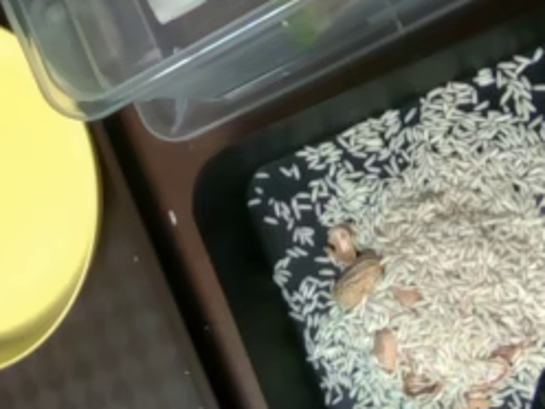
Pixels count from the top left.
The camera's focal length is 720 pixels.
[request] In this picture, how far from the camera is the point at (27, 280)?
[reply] 35.4 cm
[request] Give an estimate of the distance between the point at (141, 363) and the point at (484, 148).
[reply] 18.3 cm
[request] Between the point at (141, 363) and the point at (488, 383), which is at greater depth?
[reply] the point at (141, 363)
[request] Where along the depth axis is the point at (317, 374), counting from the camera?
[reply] 32.2 cm
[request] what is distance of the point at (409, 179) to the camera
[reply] 30.2 cm
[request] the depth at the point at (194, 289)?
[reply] 33.4 cm
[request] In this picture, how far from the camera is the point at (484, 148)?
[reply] 29.3 cm
